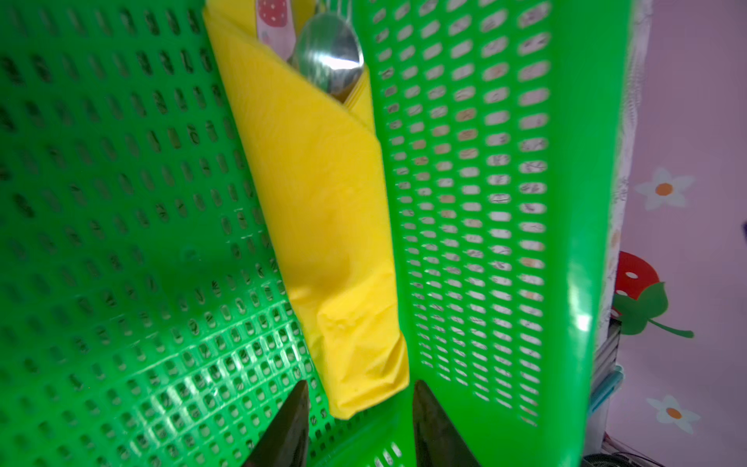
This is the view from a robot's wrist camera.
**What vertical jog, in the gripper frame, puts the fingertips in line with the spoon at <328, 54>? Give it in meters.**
Up by 0.106 meters

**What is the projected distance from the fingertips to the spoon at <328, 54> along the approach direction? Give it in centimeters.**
6.9 centimeters

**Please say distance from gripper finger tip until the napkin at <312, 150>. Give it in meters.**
0.092 meters

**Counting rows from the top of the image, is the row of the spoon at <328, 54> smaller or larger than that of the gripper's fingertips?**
Smaller

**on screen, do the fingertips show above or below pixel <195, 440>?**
Above

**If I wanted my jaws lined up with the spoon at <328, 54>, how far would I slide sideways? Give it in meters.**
Left by 0.013 meters

